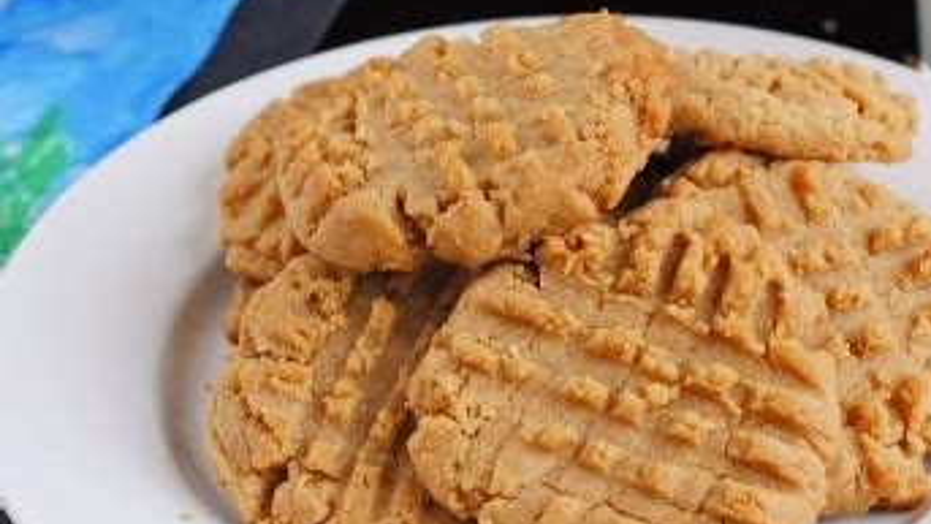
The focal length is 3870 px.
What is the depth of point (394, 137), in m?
0.649
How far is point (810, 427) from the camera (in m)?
0.613
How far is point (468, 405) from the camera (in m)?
0.615
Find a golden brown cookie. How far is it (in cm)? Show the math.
Location: (633, 424)
Edges: (411, 441), (834, 414)
Apparent size = √((834 − 411)² + (441 − 414)²) = 424 px
True size ≈ 6.7 cm
Distance from the camera = focal length × true size ÷ apparent size = 3870 × 6.7 ÷ 424 = 61.2 cm
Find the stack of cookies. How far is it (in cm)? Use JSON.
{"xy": [584, 319], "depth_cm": 62.8}
